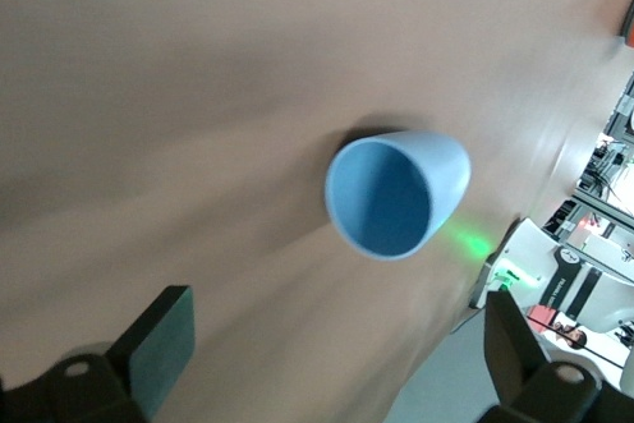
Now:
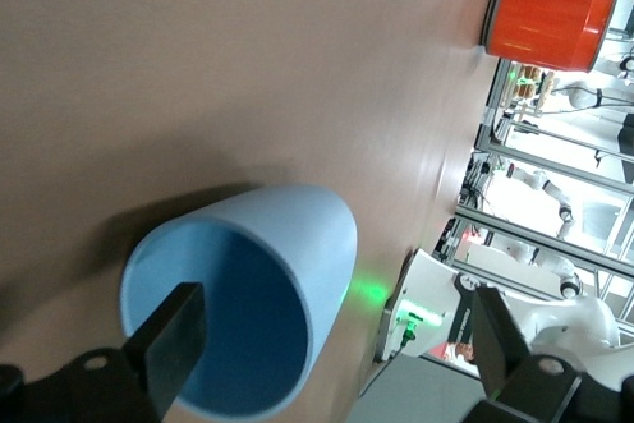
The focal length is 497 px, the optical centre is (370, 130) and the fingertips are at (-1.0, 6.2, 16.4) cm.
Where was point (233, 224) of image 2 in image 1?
[396, 146]
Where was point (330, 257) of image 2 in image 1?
[443, 190]
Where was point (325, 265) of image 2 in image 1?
[439, 191]
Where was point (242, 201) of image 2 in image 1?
[400, 135]
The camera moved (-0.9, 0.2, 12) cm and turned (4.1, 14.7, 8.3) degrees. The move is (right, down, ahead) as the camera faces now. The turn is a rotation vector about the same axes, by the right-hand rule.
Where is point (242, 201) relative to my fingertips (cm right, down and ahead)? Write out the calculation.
Match in image 1: (400, 135)
Lens distortion: small
Corrected for the turn = (400, 135) rotated by (-4.1, -14.7, -8.3) degrees = (275, 176)
Disparity in x = 275 - 242 = 33 px
Pixels from centre = 275 - 370 = -95 px
Depth = (focal length · move right - pixels from centre · move ahead) / disparity = (497 · (-0.9) - (-95) · 12) / 33 = (-447.3 - (-1140)) / 33 = 692.7 / 33 = 21.0 cm
Right of the camera = (x - centre x) · depth / focal length = (242 - 370) · 21.0 / 497 = -5.4 cm
Down from the camera = (y - centre y) · depth / focal length = (201 - 130) · 21.0 / 497 = 3.0 cm
Offset = (right, down, depth) - fingertips = (-5.4, 3.0, 21.0) - (-1.0, 6.2, 16.4) = (-4.4, -3.2, 4.6) cm
Between the fingers? no
